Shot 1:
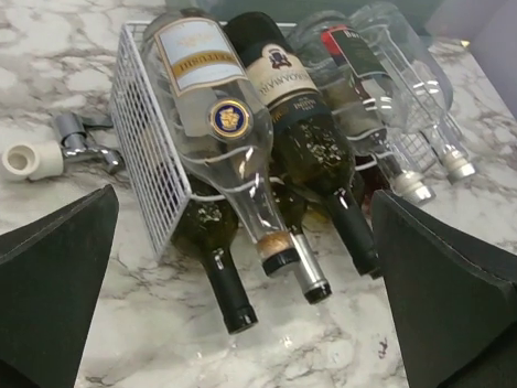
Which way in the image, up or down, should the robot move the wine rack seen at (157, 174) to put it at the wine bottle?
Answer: Up.
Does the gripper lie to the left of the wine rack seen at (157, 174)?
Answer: Nope.
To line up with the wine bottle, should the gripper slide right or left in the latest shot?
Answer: Right.
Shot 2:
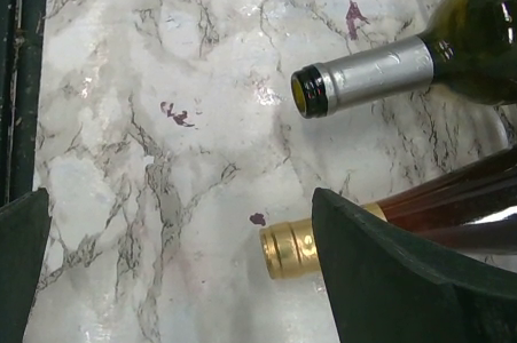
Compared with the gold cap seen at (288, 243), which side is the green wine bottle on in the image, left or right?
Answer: Right.
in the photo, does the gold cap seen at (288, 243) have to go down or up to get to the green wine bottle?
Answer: Up.
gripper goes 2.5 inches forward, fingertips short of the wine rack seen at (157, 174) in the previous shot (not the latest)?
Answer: Yep.
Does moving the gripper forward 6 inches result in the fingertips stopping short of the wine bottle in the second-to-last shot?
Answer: Yep.
